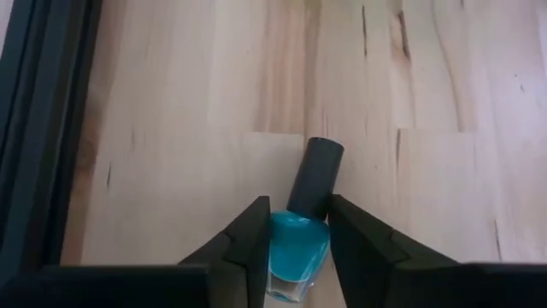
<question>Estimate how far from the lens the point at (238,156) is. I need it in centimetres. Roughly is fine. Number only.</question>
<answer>11</answer>
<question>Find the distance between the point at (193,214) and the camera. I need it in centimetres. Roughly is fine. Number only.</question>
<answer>11</answer>
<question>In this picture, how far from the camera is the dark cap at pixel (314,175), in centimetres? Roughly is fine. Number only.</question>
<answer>10</answer>
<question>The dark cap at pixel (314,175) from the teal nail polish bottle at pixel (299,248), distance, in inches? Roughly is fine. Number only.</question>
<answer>1</answer>
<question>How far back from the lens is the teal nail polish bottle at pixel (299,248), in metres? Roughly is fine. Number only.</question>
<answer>0.09</answer>
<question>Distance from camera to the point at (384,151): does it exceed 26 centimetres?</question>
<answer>no</answer>
